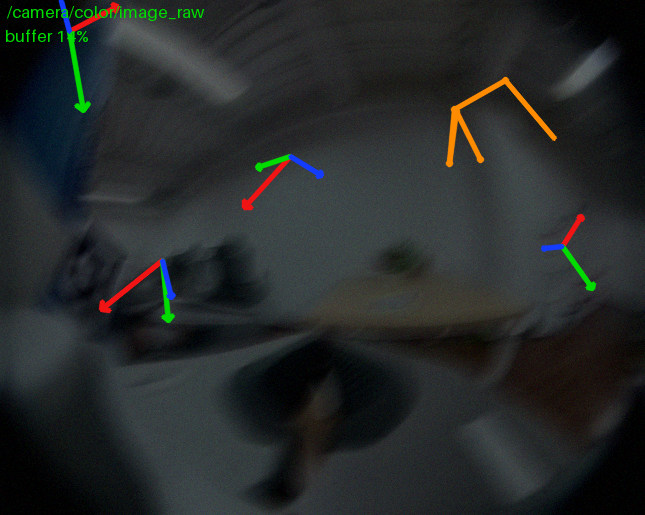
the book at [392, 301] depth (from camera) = 660 millimetres
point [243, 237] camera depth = 2067 millimetres
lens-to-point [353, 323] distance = 553 millimetres
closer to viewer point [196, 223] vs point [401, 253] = point [401, 253]
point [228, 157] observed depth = 1970 millimetres
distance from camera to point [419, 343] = 1275 millimetres
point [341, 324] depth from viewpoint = 569 millimetres
